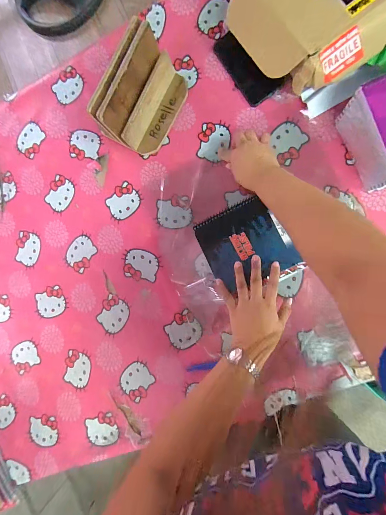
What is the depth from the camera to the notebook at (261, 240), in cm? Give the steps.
Opposite edges: (243, 199), (293, 298)
Real span across the line of sight ≈ 20.4 cm
Apparent span = √((293 - 243)² + (298 - 199)²) = 111 px
Focal length ≈ 250 px
Distance = focal length · real span / apparent span = 250 · 20.4 / 111 = 45.9 cm
